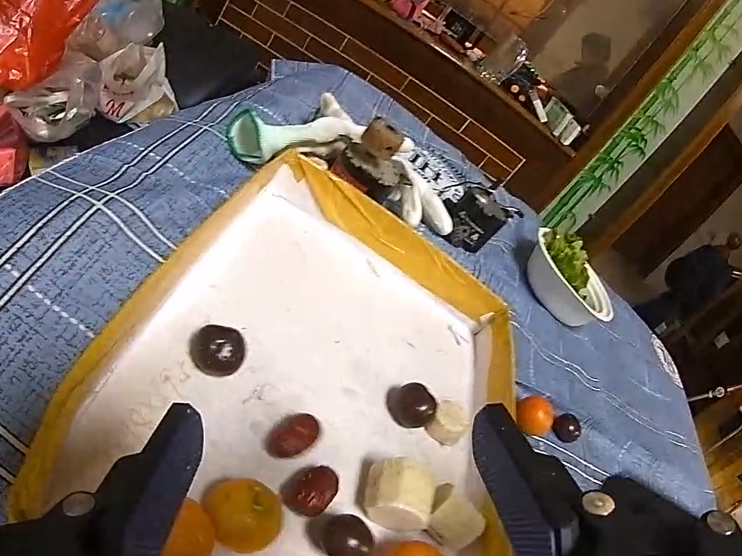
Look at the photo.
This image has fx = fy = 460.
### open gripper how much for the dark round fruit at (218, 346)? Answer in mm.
Approx. 28 mm

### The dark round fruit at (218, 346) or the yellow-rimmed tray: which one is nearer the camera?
The dark round fruit

